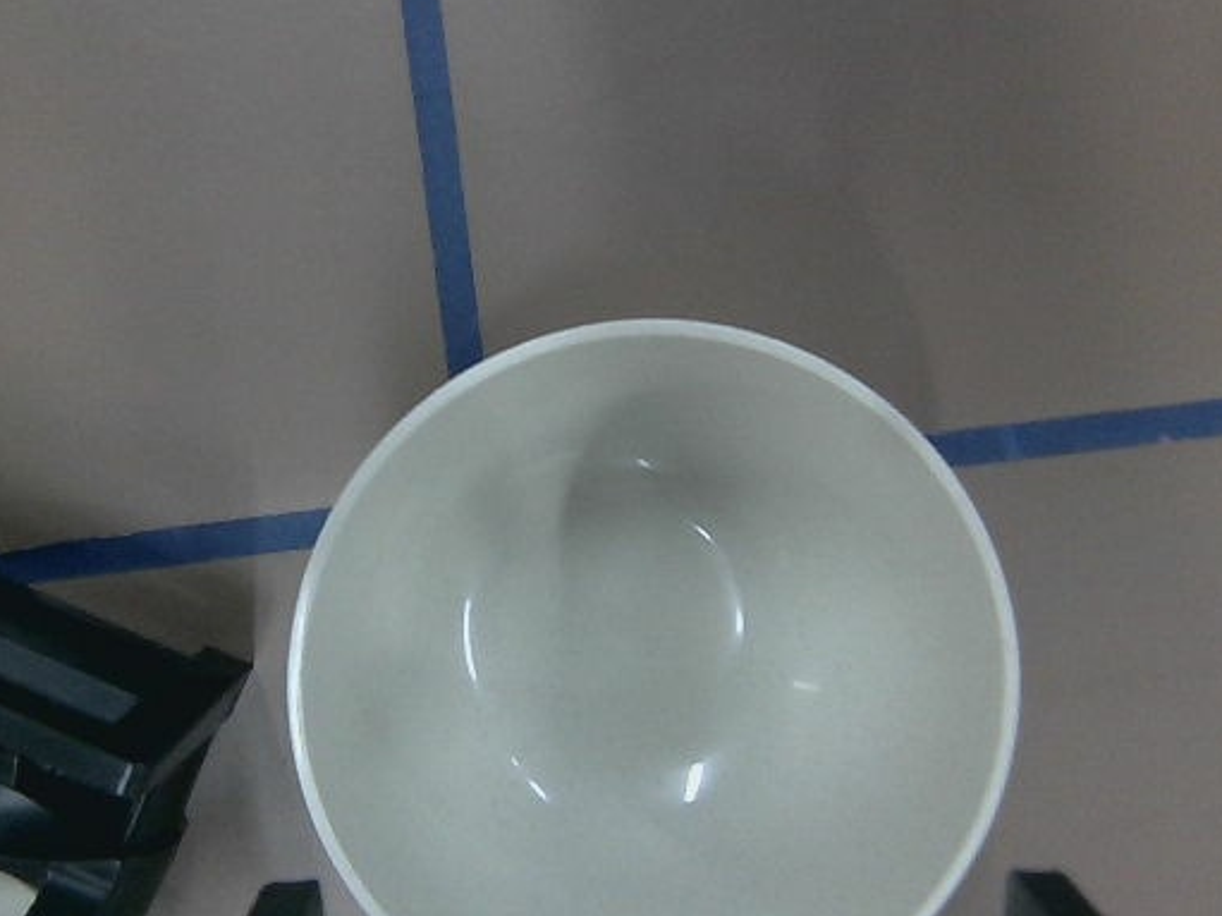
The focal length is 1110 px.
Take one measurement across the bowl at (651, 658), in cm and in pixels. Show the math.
Real span ≈ 14.9 cm
Opposite edges: (290, 684), (1017, 684)
Apparent span = 1017 - 290 = 727 px
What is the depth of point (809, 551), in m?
0.278
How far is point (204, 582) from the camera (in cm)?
29.3
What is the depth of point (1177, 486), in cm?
30.1
